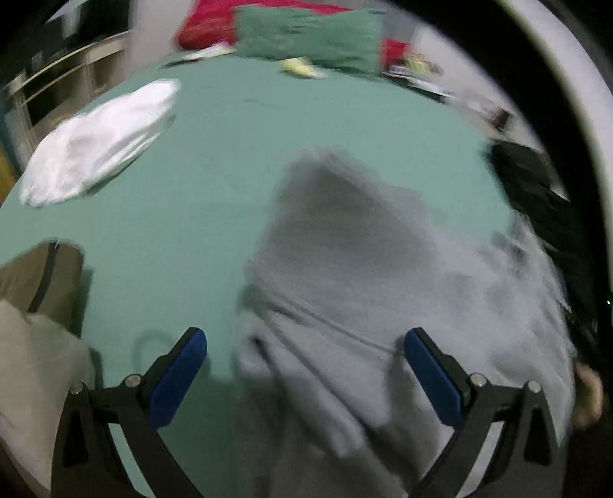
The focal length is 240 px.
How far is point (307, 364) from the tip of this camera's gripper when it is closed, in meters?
0.03

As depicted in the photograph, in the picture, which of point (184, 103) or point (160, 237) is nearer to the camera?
point (160, 237)

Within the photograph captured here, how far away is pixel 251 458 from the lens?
0.363ft

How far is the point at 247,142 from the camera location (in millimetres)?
297

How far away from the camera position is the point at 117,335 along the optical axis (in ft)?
0.46

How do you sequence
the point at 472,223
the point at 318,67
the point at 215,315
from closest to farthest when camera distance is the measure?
the point at 215,315 < the point at 472,223 < the point at 318,67

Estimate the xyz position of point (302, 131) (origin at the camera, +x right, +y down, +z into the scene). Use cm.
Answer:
(-0.7, -20.6, 33.8)

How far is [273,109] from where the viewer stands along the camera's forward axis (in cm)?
37.3

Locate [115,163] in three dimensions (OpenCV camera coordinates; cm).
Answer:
(-24.2, -12.3, 20.4)

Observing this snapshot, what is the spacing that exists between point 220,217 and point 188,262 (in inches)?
2.27

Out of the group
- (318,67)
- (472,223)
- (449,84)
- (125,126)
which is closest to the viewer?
(125,126)

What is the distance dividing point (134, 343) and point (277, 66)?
0.86m

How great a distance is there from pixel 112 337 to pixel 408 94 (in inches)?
45.27

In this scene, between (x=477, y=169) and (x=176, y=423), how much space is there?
73.1 centimetres

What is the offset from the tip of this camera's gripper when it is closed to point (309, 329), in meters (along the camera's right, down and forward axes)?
(0.002, 0.010, 0.019)

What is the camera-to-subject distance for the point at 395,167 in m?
0.34

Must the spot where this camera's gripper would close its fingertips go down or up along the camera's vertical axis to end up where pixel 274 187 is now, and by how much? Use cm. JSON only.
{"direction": "up", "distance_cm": 11.7}

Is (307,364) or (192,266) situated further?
(192,266)

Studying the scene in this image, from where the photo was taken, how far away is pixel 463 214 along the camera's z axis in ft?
1.04

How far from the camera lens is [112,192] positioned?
0.21 meters

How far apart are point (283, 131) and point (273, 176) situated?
0.12m

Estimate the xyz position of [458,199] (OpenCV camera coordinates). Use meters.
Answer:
(0.263, -0.106, 0.338)

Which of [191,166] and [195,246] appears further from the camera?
[191,166]

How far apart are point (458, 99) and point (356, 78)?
1.58 meters

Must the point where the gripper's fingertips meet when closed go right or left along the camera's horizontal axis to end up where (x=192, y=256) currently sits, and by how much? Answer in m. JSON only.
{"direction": "left", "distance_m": 0.101}

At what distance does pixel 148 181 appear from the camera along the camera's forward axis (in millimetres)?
229

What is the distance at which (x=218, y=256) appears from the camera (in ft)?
0.65
